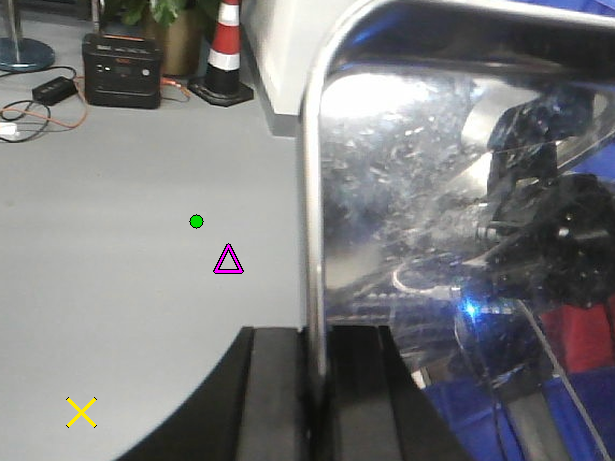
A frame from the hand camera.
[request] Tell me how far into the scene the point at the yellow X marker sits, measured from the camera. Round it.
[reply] Approximately 125 centimetres
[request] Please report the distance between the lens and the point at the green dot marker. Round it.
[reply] Approximately 172 centimetres
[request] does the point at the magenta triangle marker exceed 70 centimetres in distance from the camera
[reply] Yes
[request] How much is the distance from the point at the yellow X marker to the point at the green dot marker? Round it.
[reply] Approximately 66 centimetres
